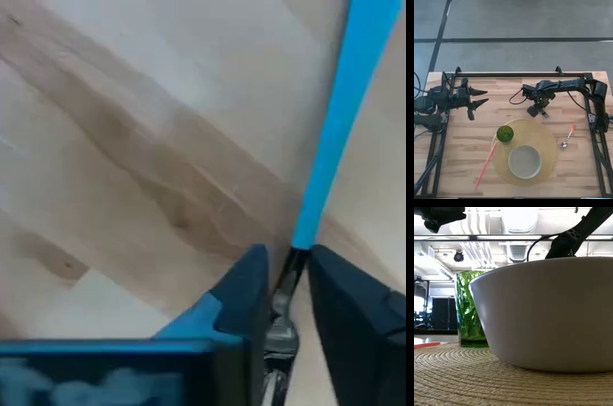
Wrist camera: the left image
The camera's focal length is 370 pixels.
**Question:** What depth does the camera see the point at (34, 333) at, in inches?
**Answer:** 4.9 inches

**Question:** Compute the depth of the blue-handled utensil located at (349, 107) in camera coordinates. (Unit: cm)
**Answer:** 9.7 centimetres

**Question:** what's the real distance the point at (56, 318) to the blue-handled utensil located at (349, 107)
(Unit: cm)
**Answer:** 10.9 centimetres

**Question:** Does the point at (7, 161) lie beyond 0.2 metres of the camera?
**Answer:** no

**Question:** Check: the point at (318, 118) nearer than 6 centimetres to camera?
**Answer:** no

